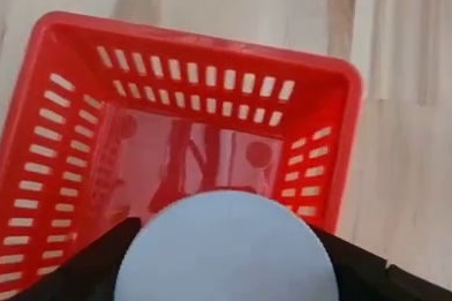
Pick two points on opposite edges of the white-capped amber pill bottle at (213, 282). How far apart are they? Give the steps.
True span ≈ 4.3 cm
Endpoints: (115, 282), (336, 282)
Span in pixels = 336 − 115 = 221 px
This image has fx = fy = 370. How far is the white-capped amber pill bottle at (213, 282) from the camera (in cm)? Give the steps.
Depth = focal length × true span / span in pixels = 370 × 4.3 / 221 = 7.2 cm
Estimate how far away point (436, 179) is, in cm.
16.4
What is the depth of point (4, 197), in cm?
12.8
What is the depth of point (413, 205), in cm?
16.4
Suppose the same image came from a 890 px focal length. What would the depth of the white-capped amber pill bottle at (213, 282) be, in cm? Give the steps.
Depth = focal length × true span / span in pixels = 890 × 4.3 / 221 = 17.3 cm
